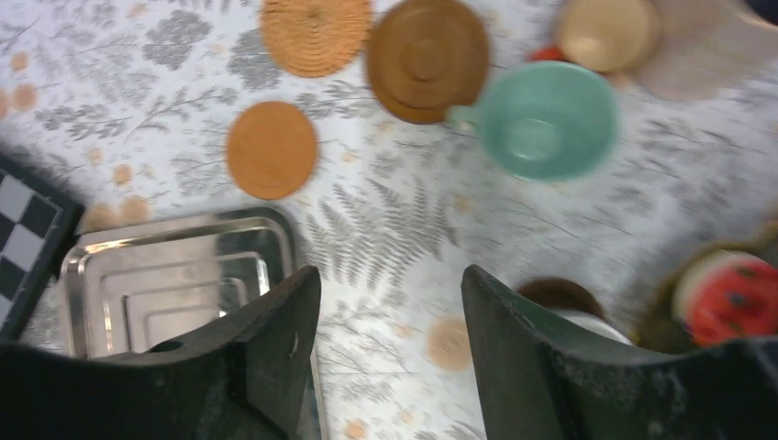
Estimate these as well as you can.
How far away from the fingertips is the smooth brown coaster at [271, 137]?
26.0cm

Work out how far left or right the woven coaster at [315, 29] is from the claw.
7.0cm left

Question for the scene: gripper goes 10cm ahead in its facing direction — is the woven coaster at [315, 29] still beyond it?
yes

